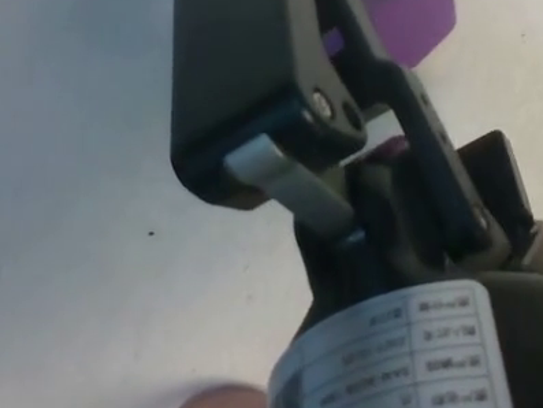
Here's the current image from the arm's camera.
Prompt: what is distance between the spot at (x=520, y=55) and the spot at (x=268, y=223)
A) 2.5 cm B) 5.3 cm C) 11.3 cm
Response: C

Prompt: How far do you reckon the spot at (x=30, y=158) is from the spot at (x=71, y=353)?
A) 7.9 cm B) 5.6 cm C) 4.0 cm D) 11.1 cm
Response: D

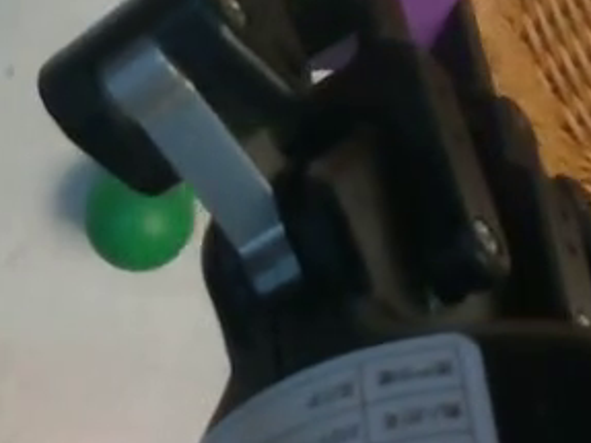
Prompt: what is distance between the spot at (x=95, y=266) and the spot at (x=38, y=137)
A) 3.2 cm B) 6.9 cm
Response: B

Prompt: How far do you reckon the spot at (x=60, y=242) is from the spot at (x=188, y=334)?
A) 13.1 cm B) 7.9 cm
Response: B

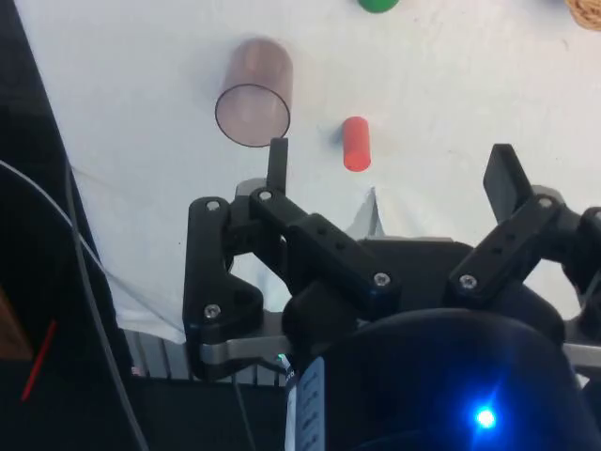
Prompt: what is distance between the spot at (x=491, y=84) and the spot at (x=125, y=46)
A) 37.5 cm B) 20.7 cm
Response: A

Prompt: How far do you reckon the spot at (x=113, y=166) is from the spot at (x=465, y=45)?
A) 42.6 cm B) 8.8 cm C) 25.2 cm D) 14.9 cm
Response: A

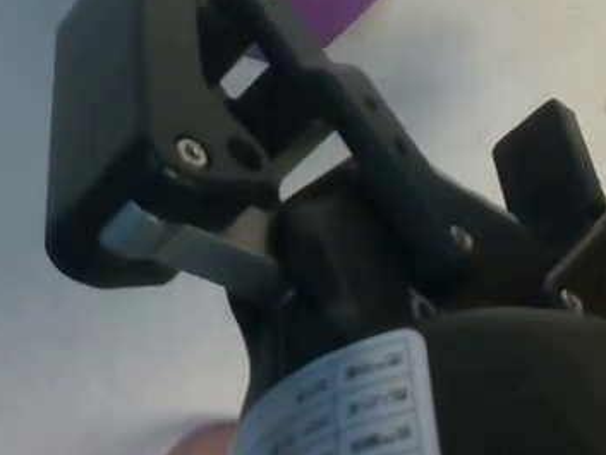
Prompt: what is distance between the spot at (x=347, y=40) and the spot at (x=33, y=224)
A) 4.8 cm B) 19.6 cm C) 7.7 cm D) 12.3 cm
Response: D

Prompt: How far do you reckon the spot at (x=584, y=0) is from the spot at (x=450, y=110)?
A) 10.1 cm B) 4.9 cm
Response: B

